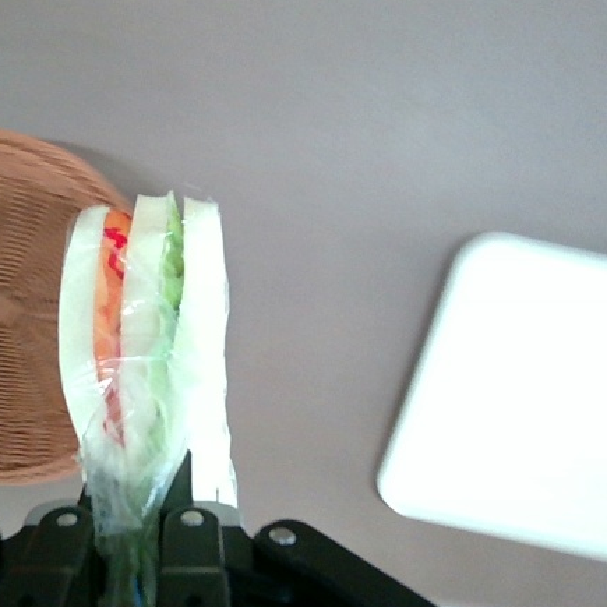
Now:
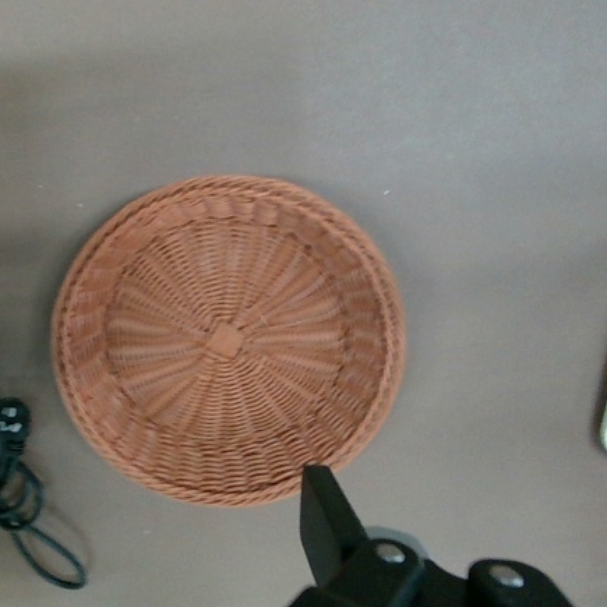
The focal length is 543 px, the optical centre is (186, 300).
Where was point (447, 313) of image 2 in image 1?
[240, 325]
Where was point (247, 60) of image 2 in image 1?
[62, 17]
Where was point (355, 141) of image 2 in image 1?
[164, 126]
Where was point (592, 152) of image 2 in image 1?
[404, 188]
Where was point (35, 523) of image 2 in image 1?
out of view
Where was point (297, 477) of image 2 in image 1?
[51, 465]
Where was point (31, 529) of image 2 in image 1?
out of view
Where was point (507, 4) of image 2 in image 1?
[335, 14]
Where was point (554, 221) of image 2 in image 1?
[359, 251]
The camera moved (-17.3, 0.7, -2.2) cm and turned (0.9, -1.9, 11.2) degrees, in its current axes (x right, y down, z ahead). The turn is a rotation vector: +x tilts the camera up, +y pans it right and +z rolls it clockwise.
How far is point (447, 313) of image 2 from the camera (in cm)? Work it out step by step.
In image 1: (240, 325)
Lens distortion: small
Corrected for the turn = (240, 325) rotated by (-0.9, 1.9, -11.2) degrees = (263, 321)
Parallax in x = 263 - 447 = -184 px
Pixels from centre = 263 - 186 = 77 px
Depth = (focal length × move right - pixels from centre × move ahead) / parallax = (543 × (-17.3) - 77 × (-2.2)) / (-184) = (-9393.9 - (-169.4)) / (-184) = -9224.5 / (-184) = 50.1 cm
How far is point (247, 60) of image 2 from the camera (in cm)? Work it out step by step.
In image 1: (62, 17)
Lens distortion: small
Corrected for the turn = (62, 17) rotated by (-0.9, 1.9, -11.2) degrees = (31, 57)
Parallax in x = 31 - 247 = -216 px
Pixels from centre = 31 - 186 = -155 px
Depth = (focal length × move right - pixels from centre × move ahead) / parallax = (543 × (-17.3) - (-155) × (-2.2)) / (-216) = (-9393.9 - 341) / (-216) = -9734.9 / (-216) = 45.1 cm
